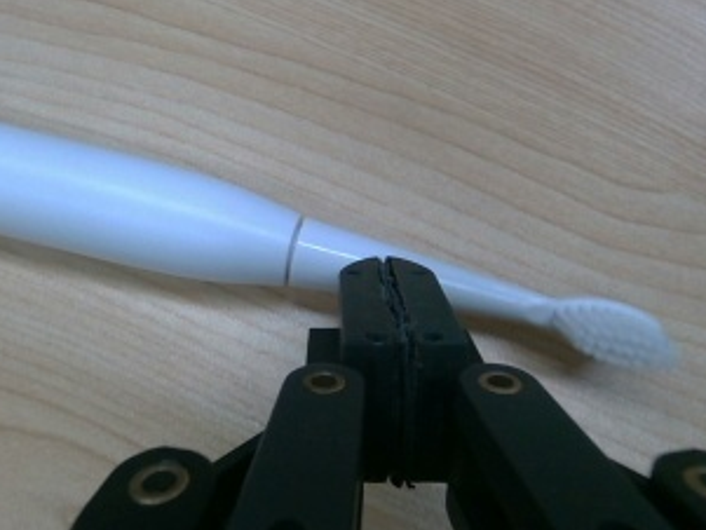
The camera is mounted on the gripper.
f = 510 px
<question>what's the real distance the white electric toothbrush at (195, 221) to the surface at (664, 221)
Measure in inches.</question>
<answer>4.7 inches</answer>
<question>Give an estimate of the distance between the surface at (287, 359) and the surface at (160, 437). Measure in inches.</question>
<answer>1.3 inches</answer>
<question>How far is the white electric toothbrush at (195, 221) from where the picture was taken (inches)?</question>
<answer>4.4 inches</answer>
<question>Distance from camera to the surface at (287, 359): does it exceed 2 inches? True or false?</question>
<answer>true</answer>
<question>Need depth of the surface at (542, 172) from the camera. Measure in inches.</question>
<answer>5.4 inches</answer>
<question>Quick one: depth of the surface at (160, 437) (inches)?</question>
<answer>4.4 inches</answer>
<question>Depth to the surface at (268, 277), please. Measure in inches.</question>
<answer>4.6 inches</answer>
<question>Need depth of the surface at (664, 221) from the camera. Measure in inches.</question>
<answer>5.3 inches</answer>
